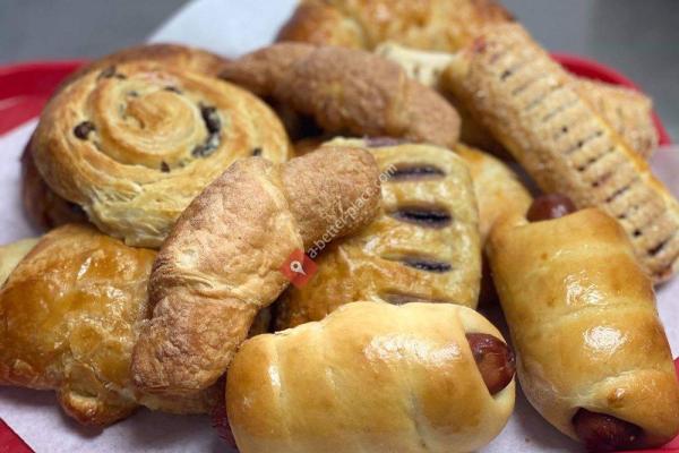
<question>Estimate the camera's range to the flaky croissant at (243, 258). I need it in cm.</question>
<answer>Roughly 40.5 cm.</answer>
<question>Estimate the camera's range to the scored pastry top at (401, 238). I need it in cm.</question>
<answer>Roughly 44.4 cm.</answer>
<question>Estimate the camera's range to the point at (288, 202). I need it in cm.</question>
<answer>Roughly 42.2 cm.</answer>
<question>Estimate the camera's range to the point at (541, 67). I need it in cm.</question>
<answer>Roughly 52.6 cm.</answer>
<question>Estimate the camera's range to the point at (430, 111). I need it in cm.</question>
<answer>Roughly 50.1 cm.</answer>
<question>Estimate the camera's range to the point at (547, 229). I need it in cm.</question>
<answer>Roughly 45.2 cm.</answer>
